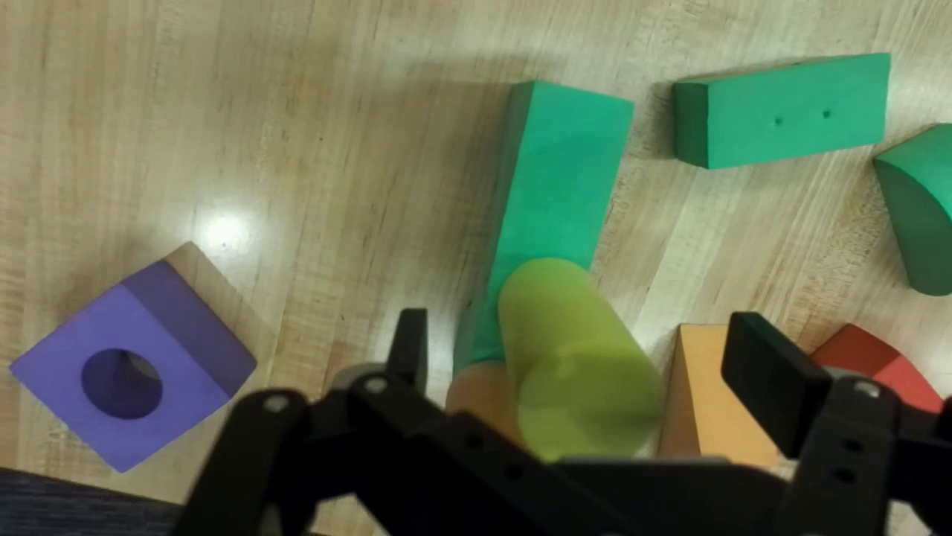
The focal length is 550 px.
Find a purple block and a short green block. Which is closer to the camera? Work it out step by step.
Purple block: pixel (174, 375), depth ~ 25.7 cm
Short green block: pixel (799, 107), depth ~ 23.0 cm
Compare the depths: 23.0 < 25.7
Closer: short green block
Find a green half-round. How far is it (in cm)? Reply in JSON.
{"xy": [922, 208], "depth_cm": 25.7}
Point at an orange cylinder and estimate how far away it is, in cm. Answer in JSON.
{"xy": [482, 393], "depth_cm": 19.3}
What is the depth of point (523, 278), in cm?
19.4
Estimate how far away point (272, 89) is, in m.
0.26
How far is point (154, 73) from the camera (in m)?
0.26
